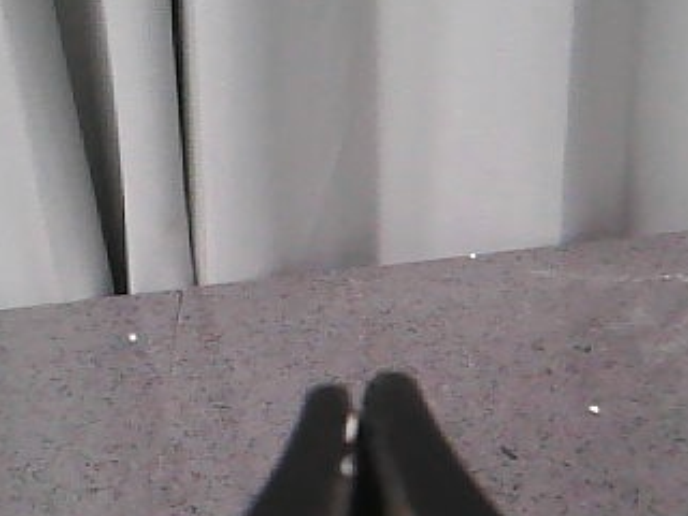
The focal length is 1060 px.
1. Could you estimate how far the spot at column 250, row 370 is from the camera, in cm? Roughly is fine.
59
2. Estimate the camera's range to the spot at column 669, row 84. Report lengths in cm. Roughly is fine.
69
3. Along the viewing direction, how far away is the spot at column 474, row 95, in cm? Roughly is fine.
66
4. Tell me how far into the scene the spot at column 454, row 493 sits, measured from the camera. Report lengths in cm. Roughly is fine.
9
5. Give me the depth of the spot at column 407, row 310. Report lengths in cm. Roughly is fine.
63
